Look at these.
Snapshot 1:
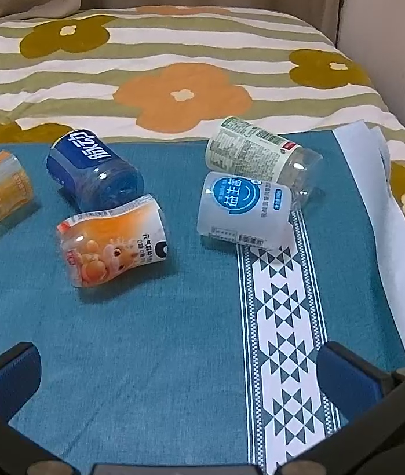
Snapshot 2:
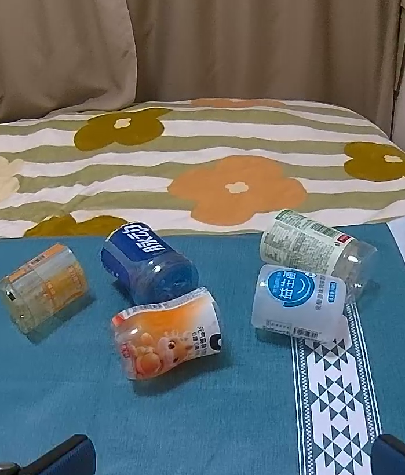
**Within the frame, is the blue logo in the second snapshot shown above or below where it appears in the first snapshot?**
below

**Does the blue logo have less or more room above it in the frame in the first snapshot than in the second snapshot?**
less

